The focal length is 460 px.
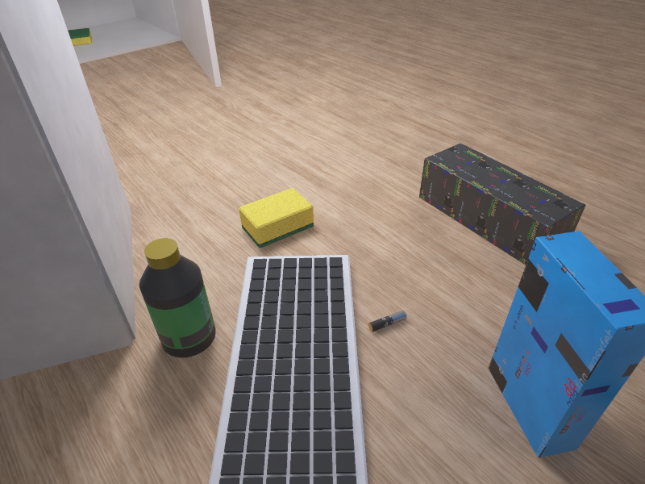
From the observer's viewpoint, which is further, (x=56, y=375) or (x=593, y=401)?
(x=56, y=375)

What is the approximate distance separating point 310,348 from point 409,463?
14.1 cm

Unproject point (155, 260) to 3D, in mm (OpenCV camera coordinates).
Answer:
(-151, 16, 414)

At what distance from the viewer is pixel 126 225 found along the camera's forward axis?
621 mm

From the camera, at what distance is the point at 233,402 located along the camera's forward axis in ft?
1.39

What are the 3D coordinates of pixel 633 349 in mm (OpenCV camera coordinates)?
(208, 72, 306)

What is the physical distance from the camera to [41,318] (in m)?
0.44

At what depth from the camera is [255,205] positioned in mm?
632

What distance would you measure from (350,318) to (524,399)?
0.612 feet

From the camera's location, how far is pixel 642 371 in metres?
0.46

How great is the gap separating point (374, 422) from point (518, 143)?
0.61m

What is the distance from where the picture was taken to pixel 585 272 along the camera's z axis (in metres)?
0.32

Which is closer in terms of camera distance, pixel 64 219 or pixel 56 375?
pixel 64 219

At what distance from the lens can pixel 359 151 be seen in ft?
2.68

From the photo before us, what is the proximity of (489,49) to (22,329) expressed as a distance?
1.24 metres

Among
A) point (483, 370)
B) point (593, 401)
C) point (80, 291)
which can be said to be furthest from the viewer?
point (483, 370)

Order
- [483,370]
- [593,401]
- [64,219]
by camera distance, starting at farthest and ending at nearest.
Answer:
[483,370], [64,219], [593,401]

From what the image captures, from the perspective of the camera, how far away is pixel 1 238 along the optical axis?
377mm

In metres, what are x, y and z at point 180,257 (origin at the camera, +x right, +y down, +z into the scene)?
(-0.135, 0.015, 0.434)

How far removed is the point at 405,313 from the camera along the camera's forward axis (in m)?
0.51

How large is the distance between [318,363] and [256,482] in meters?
0.12

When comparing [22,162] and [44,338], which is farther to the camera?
[44,338]

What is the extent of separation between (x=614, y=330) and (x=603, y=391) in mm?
78
